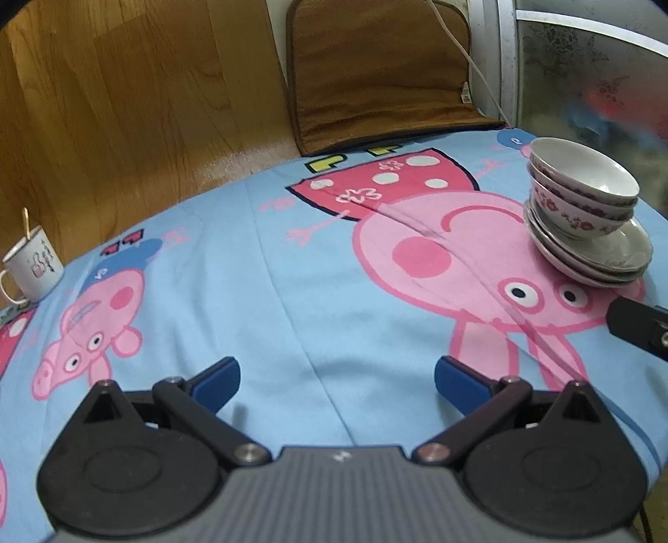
depth of the bowls near x=583, y=189
Answer in cm.

14.1

distance from camera to the point at x=427, y=447? Answer in cm.

6.0

Give me the depth of the point at x=269, y=24. Answer in cm.

33.9

